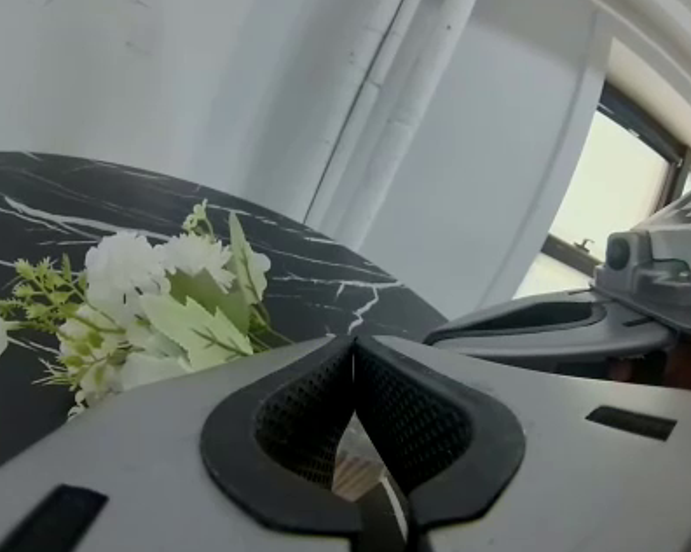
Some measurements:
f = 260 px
(1) which one closer to camera, the point at (x=547, y=254) or the point at (x=341, y=159)?
Solution: The point at (x=341, y=159).
(2) How far from the camera would you say the point at (x=112, y=334) is in cm?
Solution: 9.7 centimeters.
(3) Distance from camera: which is greater, the point at (x=175, y=4) or the point at (x=473, y=16)?
Solution: The point at (x=473, y=16).
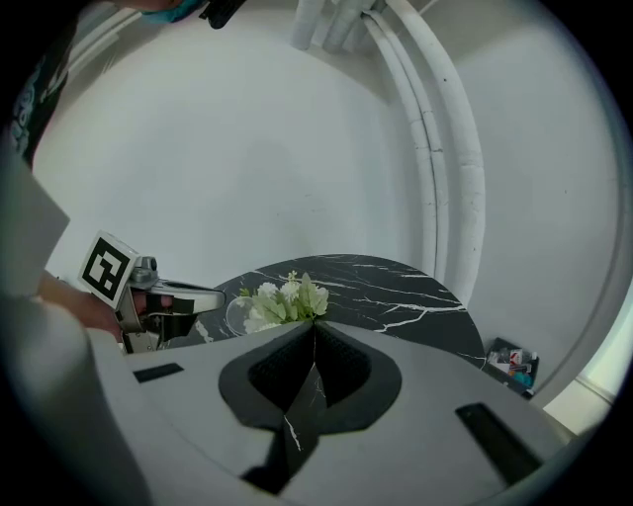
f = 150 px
(4) which one closer to camera, the flowers at (x=288, y=295) or the point at (x=256, y=126)?
Solution: The flowers at (x=288, y=295).
(5) How far from the camera would you say the point at (x=431, y=258) is in cm?
Solution: 54.4 centimeters.
(6) Distance from camera: which is greater, the point at (x=383, y=225) or the point at (x=378, y=298)?
Solution: The point at (x=383, y=225).
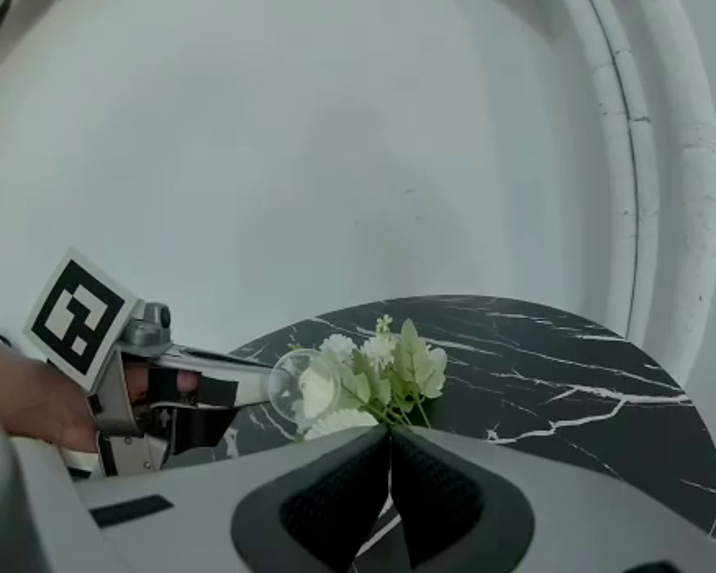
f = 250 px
(7) which one closer to camera, the point at (x=580, y=298) or the flowers at (x=380, y=367)?
Solution: The flowers at (x=380, y=367).
(8) How far from the camera would you say the point at (x=389, y=200) is in cm?
Solution: 64.0 centimeters.
(9) Distance from camera: which is greater, the point at (x=380, y=192) or the point at (x=284, y=378)?
Solution: The point at (x=380, y=192).
